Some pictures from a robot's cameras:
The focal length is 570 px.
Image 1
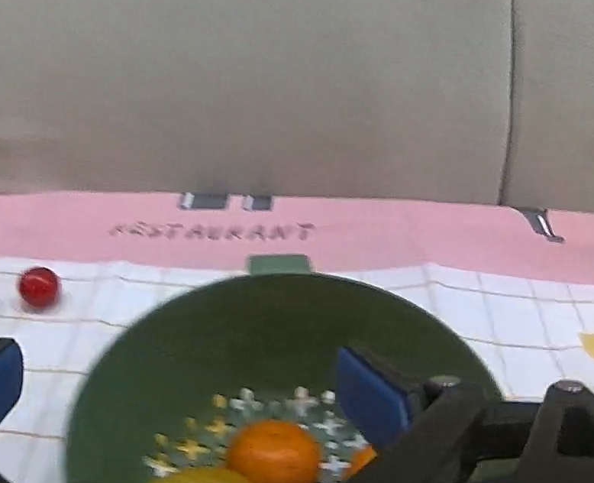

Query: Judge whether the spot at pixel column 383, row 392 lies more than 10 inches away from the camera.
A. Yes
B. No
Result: B
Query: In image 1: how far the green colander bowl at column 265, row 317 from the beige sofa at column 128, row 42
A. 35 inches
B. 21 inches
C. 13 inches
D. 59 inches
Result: C
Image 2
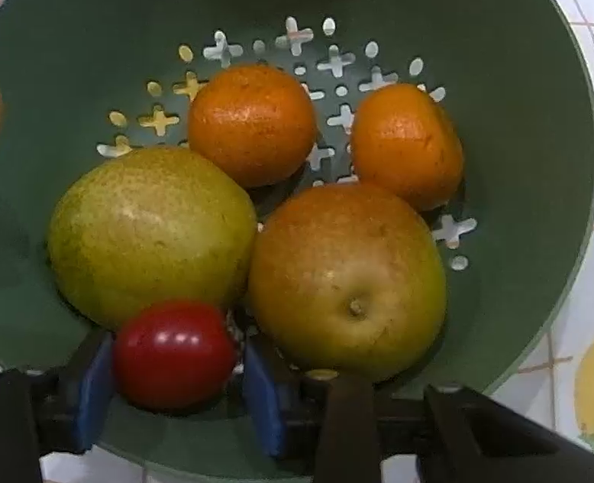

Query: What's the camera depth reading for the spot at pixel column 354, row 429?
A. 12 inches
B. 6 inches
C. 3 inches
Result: C
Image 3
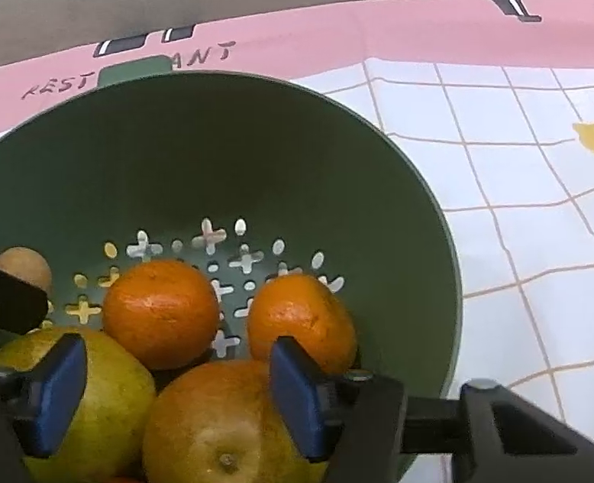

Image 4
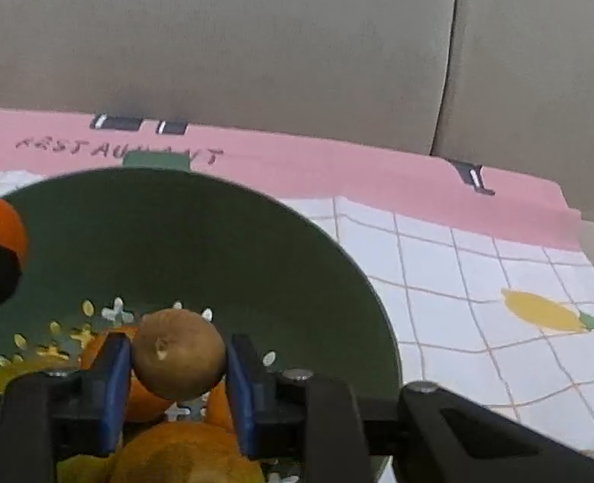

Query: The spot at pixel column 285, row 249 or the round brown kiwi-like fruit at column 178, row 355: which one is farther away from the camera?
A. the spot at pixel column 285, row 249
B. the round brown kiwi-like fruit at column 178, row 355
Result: A
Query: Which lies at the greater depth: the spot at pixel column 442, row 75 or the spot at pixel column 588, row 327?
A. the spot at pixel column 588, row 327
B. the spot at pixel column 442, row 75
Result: B
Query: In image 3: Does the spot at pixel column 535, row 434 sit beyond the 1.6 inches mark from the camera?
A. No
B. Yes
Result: B
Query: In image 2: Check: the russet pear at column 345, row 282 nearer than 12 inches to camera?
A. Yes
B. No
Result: A
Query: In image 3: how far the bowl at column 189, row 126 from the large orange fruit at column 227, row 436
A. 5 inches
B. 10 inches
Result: A
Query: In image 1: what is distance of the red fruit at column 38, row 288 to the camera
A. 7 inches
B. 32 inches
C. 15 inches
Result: C
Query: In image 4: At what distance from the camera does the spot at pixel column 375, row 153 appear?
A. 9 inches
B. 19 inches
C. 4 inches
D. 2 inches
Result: B
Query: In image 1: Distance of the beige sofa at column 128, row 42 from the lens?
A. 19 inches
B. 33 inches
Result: A
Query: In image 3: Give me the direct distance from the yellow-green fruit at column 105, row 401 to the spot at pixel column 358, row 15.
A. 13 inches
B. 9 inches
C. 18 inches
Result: A
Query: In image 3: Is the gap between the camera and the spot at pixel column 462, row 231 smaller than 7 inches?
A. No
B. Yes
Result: A
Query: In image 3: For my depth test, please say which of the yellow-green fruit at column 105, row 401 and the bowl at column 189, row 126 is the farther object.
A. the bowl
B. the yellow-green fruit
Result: A
